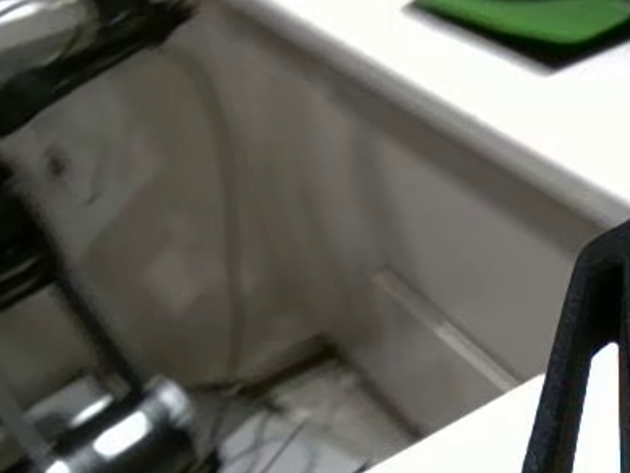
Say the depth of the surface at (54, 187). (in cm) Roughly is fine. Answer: 172 centimetres
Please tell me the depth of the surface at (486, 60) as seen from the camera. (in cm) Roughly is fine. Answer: 114 centimetres
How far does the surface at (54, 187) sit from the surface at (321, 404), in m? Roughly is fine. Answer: 0.59 metres
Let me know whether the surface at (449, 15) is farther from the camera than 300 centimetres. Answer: No
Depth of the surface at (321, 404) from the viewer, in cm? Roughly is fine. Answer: 196 centimetres
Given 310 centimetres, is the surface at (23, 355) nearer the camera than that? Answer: Yes
